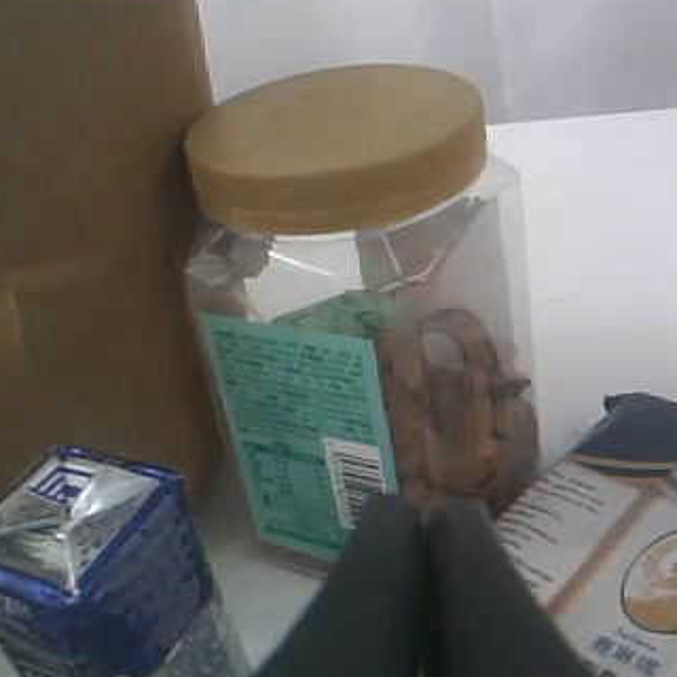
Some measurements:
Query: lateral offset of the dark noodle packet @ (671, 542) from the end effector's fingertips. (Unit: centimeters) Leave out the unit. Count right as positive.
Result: 8.3
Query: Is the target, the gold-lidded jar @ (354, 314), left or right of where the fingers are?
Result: left
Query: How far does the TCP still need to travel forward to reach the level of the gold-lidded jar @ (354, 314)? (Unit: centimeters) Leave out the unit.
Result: 19.9
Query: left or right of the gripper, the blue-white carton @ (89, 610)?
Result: left
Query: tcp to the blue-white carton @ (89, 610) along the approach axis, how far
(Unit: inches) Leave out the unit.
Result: 4.5
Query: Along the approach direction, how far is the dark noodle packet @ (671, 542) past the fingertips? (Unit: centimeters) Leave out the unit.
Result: 19.2
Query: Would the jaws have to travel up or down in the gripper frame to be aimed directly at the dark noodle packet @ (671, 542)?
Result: down
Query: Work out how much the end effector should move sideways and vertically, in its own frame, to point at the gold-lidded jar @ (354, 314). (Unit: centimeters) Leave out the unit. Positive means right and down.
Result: -2.0, 4.5
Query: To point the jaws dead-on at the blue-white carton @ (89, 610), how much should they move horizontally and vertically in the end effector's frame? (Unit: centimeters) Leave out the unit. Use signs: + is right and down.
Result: -8.1, 8.9
